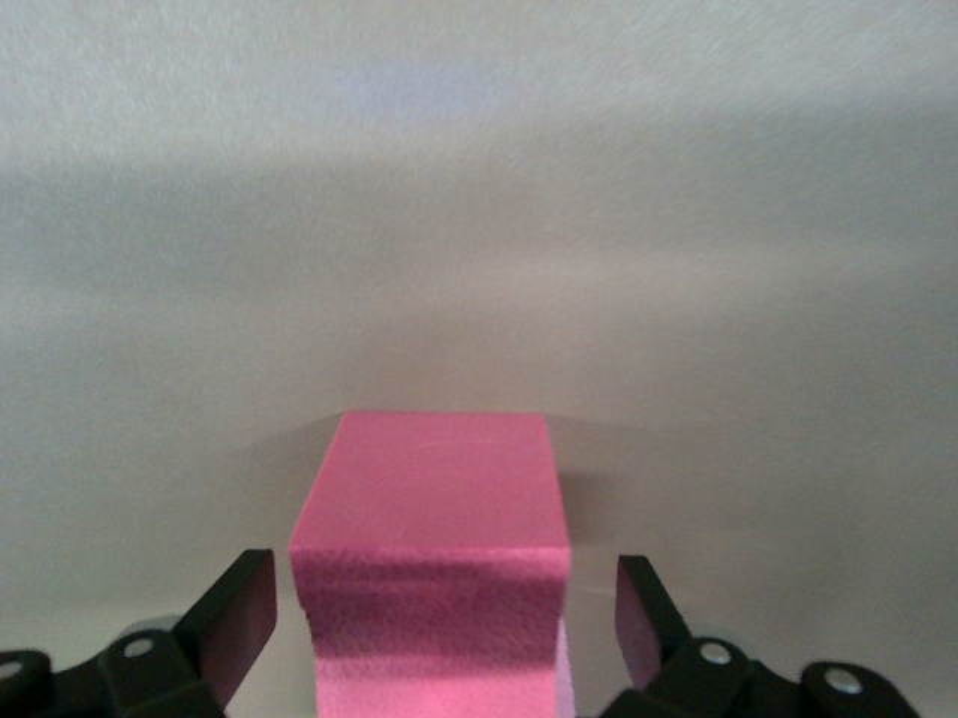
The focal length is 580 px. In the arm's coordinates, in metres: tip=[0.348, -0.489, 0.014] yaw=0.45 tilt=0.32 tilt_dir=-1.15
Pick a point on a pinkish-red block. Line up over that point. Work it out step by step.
Pinkish-red block: at (430, 542)
Where the gripper would land: (447, 584)
Error right in the image ≈ -0.001 m
Error up in the image ≈ 0.040 m
Image right, in the arm's axes = (cos(yaw), sin(yaw)) = (cos(0.45), sin(0.45)) = (0.900, 0.435)
Image up, in the arm's axes = (-sin(yaw), cos(yaw)) = (-0.435, 0.900)
Move = error right × image right + error up × image up = -0.001 × (0.900, 0.435) + 0.040 × (-0.435, 0.900) = (-0.018, 0.036) m
Target = tip + move = (0.348, -0.489) + (-0.018, 0.036) = (0.330, -0.453) m
Distance to move = √((-0.018)² + 0.036²) = 0.040 m
Already lined up (within 0.02 m)? 0.040 ≥ 0.02, so no
